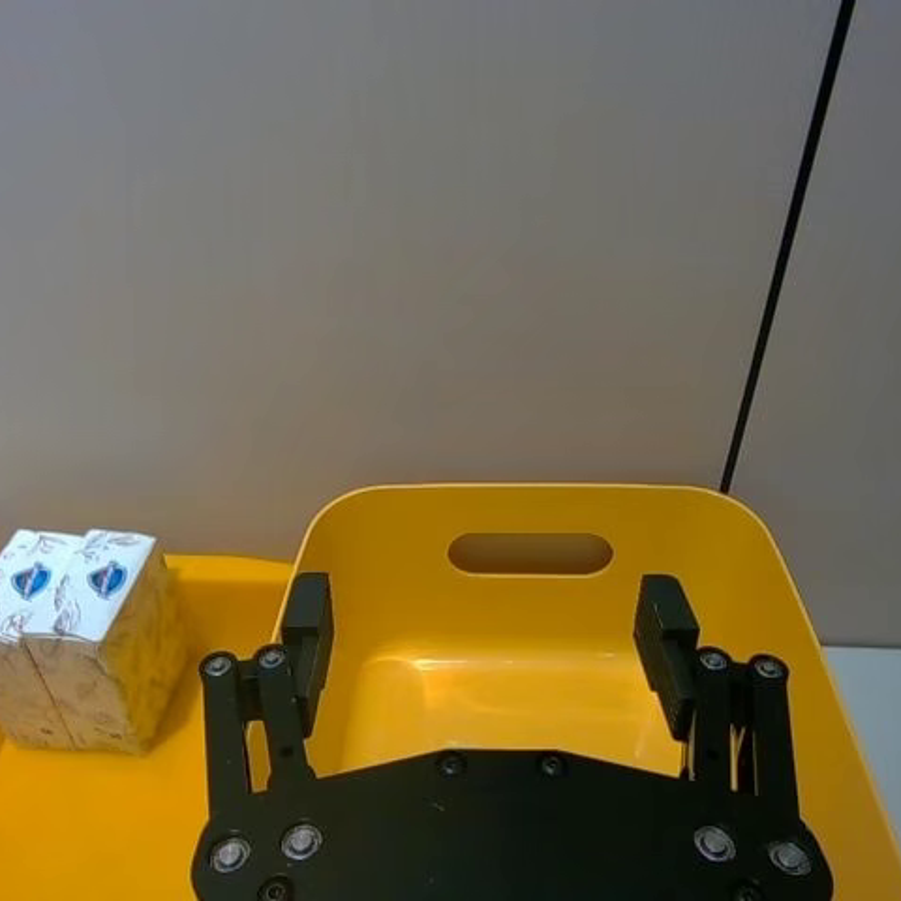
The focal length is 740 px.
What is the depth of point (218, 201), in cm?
27.3
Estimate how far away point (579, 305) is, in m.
0.29
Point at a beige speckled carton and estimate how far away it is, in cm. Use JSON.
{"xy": [109, 652], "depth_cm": 31.5}
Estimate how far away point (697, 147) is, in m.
0.24
